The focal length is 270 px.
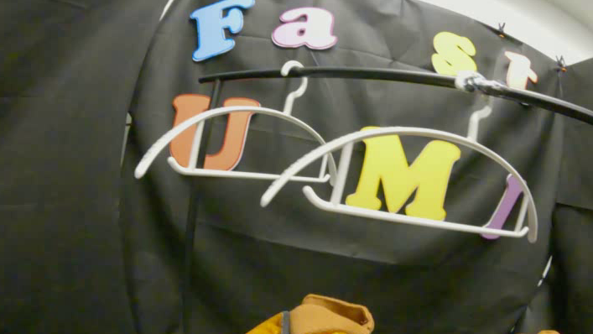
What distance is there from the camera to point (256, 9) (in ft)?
2.60

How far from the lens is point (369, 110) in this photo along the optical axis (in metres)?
0.77

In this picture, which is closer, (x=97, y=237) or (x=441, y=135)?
(x=441, y=135)

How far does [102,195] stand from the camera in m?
0.70

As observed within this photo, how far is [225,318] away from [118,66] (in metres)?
1.05

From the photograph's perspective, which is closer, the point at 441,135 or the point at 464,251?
the point at 441,135

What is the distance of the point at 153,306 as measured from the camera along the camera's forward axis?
2.671 ft

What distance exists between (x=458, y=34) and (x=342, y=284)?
1051 mm

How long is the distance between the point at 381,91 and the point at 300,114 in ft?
0.84

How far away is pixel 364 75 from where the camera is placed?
0.947ft

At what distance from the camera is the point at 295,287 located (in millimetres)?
765

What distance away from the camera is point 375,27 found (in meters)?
0.78

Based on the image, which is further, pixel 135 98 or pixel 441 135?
pixel 135 98

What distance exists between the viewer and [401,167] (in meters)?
0.75

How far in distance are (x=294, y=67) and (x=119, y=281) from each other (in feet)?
3.15

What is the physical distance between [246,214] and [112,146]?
50.8cm

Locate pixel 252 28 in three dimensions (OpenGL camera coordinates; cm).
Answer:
(-15.0, 52.9, -79.0)

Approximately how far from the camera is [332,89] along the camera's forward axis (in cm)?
78.0

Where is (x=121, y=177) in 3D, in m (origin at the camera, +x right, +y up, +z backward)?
(-0.609, -0.023, -0.800)

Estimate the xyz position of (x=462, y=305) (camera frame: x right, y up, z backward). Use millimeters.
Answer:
(575, -521, -685)

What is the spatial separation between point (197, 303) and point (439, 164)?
0.97 metres
